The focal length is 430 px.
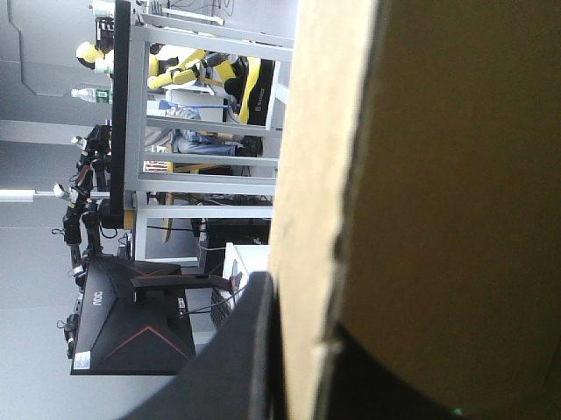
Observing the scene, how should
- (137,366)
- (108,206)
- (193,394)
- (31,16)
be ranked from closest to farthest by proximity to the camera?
(193,394) < (137,366) < (108,206) < (31,16)

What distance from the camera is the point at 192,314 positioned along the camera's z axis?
5.809 ft

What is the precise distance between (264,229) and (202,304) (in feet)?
1.582

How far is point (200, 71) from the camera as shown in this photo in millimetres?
3257

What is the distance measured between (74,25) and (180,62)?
2.344 m

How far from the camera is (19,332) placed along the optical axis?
2.687m

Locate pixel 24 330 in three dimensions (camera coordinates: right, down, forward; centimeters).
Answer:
(-155.1, 87.9, 270.4)

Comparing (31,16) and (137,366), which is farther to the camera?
(31,16)

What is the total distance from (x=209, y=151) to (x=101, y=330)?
187.6cm

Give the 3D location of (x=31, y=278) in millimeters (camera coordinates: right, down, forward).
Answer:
(-1712, 635, 3070)

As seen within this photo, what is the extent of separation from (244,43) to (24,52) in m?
4.244

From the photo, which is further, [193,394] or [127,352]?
[127,352]

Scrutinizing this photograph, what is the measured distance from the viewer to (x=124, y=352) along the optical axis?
4.386 feet

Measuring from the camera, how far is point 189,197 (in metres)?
2.079

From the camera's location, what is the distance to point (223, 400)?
6.2 centimetres

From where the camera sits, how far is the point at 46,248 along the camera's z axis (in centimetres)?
334.9

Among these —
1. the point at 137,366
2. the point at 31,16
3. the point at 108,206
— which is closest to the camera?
the point at 137,366

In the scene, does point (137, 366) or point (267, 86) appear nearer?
point (137, 366)

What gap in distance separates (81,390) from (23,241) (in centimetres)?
147.3

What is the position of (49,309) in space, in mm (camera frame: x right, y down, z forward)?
(-1485, 795, 2870)

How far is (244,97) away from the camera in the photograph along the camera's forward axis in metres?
3.084

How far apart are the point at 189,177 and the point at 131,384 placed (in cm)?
141.3

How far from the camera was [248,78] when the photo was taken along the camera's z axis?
3.035 metres
